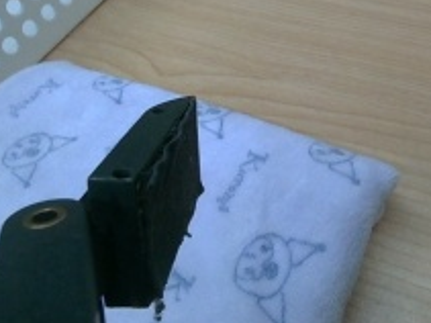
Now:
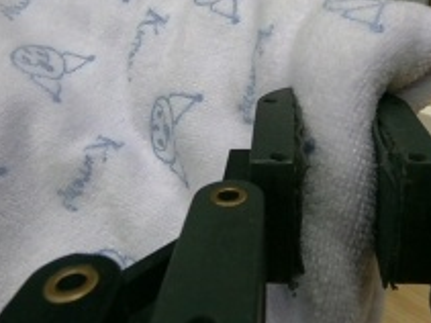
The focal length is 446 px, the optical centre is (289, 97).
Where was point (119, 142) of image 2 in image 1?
out of view
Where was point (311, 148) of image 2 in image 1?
out of view
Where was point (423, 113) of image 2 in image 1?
out of view
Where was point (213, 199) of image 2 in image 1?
on the gripper
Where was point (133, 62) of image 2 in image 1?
out of view
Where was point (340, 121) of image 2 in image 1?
out of view
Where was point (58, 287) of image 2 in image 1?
on the gripper
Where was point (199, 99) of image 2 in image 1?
out of view
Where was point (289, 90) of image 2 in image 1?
out of view
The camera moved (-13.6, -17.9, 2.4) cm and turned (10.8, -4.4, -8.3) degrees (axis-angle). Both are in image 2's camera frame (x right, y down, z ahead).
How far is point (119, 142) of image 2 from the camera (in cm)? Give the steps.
Same point in image 1: out of view, so can't triangulate
Estimated depth: about 12.7 cm
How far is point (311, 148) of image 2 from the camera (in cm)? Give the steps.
Same point in image 1: out of view, so can't triangulate
Estimated depth: about 9.0 cm
